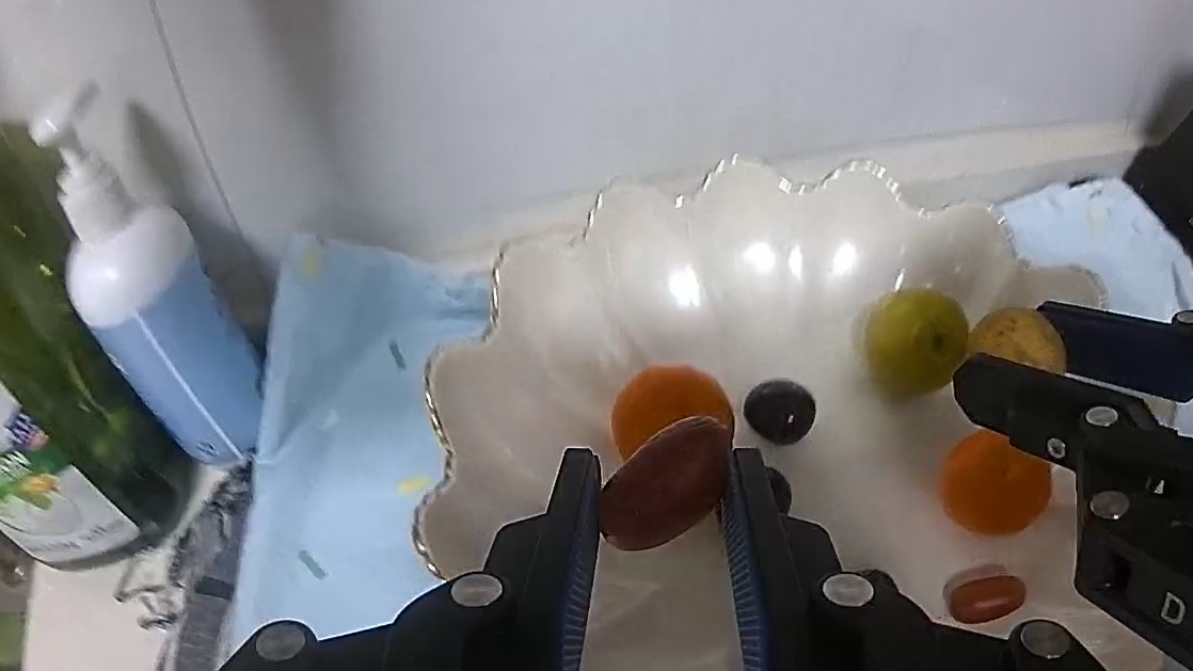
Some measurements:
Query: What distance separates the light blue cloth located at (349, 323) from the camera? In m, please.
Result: About 0.276 m
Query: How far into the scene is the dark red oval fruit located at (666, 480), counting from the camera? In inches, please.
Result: About 4.6 in
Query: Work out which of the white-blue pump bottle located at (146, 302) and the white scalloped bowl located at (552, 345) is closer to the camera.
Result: The white-blue pump bottle
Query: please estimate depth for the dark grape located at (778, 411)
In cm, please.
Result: About 25.6 cm
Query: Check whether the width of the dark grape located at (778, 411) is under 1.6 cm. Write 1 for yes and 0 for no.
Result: 0
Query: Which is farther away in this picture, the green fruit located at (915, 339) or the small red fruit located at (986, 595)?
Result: The green fruit
